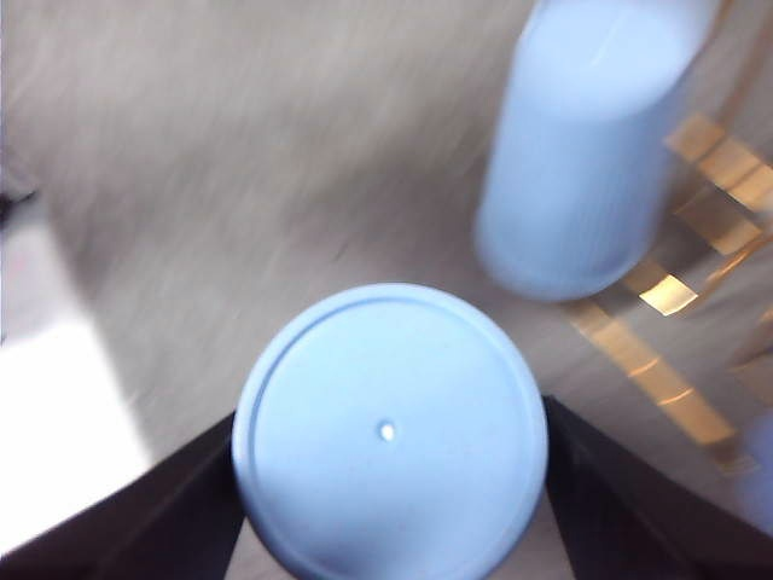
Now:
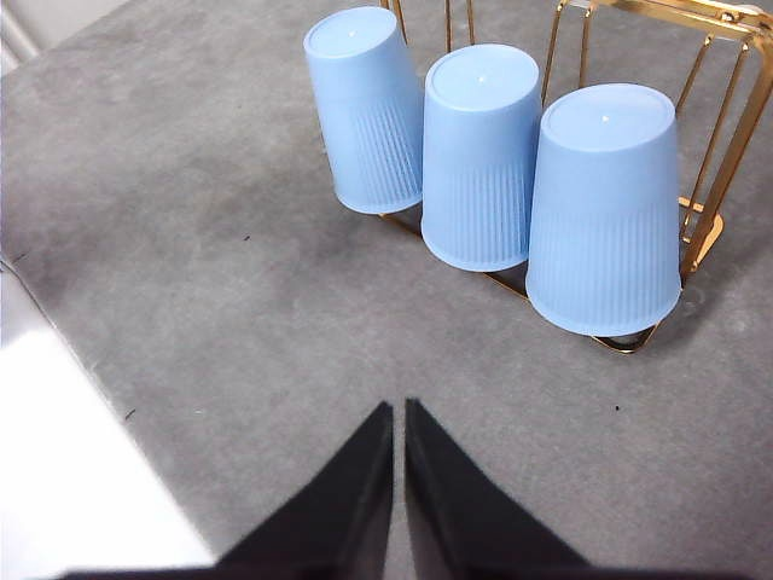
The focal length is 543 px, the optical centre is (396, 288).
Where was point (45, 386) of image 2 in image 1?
[74, 408]
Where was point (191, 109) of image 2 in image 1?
[285, 36]
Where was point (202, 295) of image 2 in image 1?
[278, 324]
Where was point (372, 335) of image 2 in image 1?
hidden
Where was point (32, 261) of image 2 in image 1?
[71, 223]
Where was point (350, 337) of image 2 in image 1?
hidden
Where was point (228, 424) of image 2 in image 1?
hidden
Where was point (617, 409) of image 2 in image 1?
out of view
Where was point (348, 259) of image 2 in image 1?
hidden
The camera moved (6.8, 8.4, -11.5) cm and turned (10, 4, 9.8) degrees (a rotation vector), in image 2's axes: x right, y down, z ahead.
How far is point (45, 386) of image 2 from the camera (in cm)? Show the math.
In image 1: (74, 408)
Lens distortion: small
With the camera's turn undone = (74, 408) rotated by (-10, -4, -9.8) degrees = (33, 585)
Shift in y = 585 - 386 = 199 px
Pixels from centre = 585 - 288 = 297 px
Depth = (focal length * move down - pixels from centre * move ahead) / shift = (543 * 8.4 - 297 * (-11.5)) / 199 = (4561.2 - (-3415.5)) / 199 = 7976.7 / 199 = 40.1 cm
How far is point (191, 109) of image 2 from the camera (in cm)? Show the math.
In image 1: (285, 36)
Lens distortion: small
With the camera's turn undone = (285, 36) rotated by (-10, -4, -9.8) degrees = (221, 164)
Shift in y = 164 - 109 = 55 px
Pixels from centre = 164 - 288 = -124 px
Depth = (focal length * move down - pixels from centre * move ahead) / shift = (543 * 8.4 - (-124) * (-11.5)) / 55 = (4561.2 - 1426) / 55 = 3135.2 / 55 = 57.0 cm
